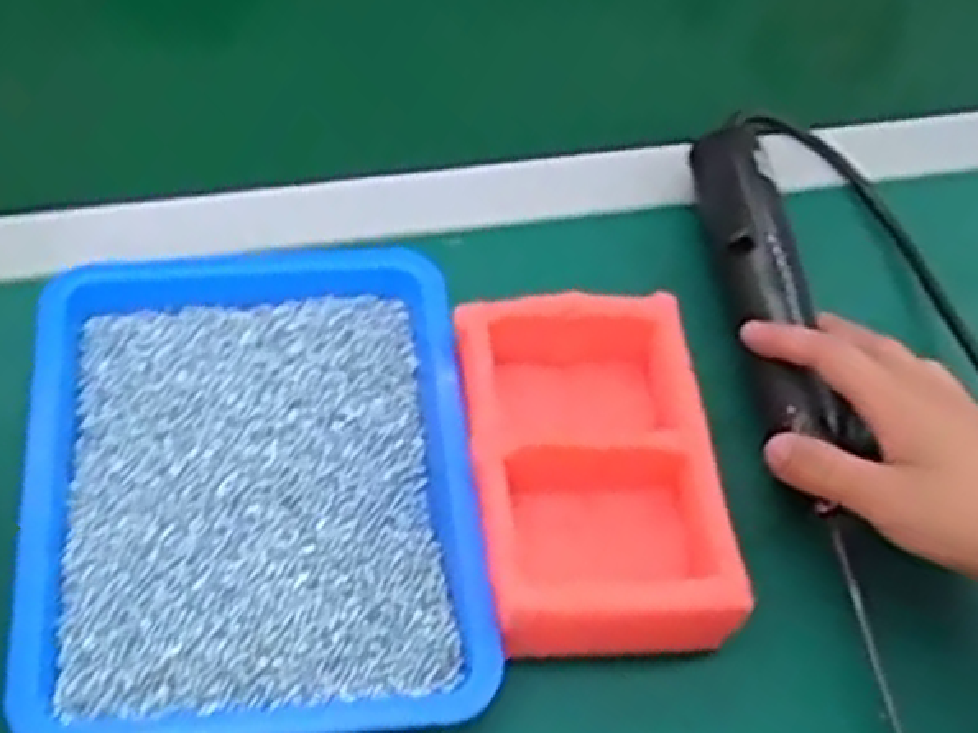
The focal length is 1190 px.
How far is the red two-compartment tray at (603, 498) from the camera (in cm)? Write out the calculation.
Endpoints: (575, 293), (631, 654)
Real span: about 14.6 cm
Apparent span = sqrt((631 - 575)^2 + (654 - 293)^2) = 365 px
Distance from the camera = focal length * real span / apparent span = 1190 * 14.6 / 365 = 47.6 cm
